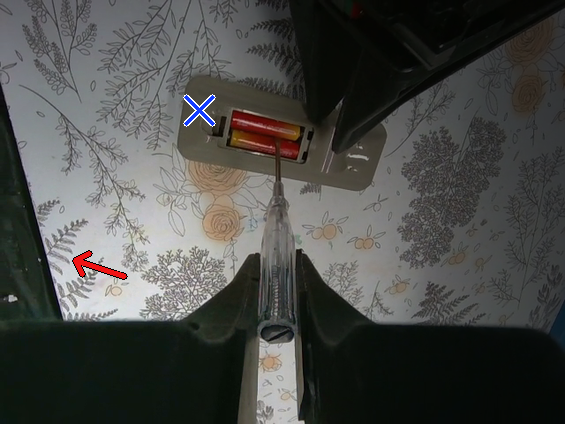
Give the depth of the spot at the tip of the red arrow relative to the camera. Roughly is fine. approx. 23 cm
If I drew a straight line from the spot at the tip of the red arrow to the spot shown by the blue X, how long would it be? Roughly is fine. approx. 13 cm
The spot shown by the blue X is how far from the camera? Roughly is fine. approx. 19 cm
